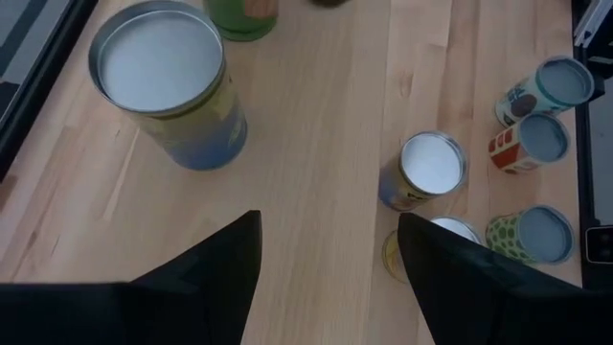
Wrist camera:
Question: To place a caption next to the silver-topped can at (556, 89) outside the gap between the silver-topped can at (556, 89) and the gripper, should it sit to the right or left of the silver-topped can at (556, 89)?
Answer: Right

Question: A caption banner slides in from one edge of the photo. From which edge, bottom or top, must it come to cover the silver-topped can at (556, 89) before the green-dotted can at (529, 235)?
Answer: Top

